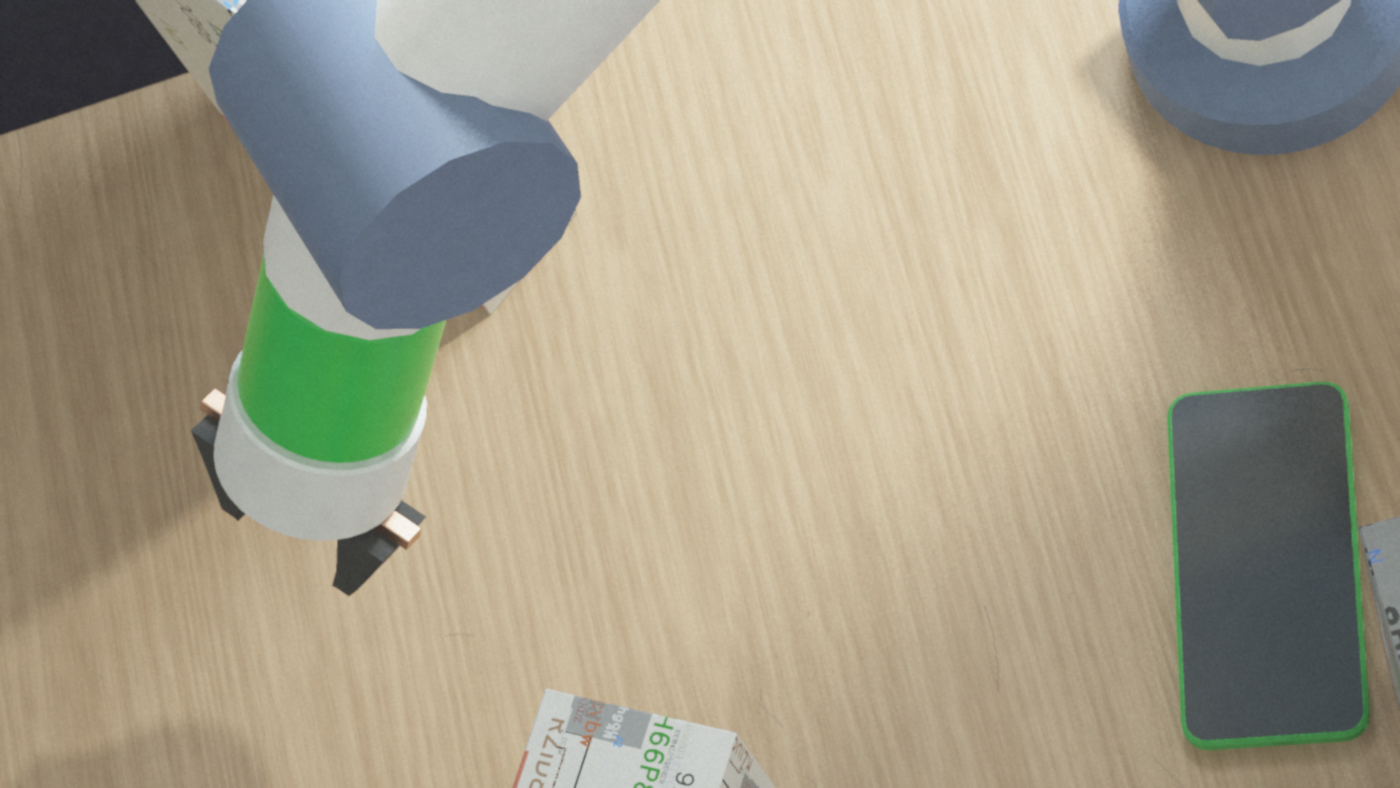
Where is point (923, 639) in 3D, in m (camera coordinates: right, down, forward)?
(0.090, 0.099, 1.513)

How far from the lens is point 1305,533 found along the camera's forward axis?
58.44 inches

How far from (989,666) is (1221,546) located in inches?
4.11

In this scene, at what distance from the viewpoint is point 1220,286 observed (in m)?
1.544

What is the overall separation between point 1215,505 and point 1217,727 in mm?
93

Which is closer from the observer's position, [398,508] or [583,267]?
[398,508]

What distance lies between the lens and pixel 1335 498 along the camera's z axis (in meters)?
1.487

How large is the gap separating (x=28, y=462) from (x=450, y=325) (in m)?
0.198

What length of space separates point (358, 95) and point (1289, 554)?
1.452 ft

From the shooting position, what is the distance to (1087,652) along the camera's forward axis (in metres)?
1.495

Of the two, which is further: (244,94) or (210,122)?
(210,122)

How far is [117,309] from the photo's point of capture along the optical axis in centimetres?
166.5

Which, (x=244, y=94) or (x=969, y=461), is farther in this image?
(x=969, y=461)

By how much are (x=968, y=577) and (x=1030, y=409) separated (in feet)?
0.252

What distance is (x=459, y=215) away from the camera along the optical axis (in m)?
1.277

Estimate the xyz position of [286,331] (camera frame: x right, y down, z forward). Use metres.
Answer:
(-0.150, -0.023, 1.353)

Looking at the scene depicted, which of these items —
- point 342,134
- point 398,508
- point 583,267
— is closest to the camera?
point 342,134

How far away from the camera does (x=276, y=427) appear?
139.0 cm

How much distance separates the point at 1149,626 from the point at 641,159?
316 millimetres

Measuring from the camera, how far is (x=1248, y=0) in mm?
1445

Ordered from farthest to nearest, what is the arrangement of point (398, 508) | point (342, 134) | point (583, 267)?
point (583, 267) → point (398, 508) → point (342, 134)

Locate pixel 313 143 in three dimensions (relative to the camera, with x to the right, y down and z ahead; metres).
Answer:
(-0.131, -0.085, 1.271)

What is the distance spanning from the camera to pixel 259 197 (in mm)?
1671
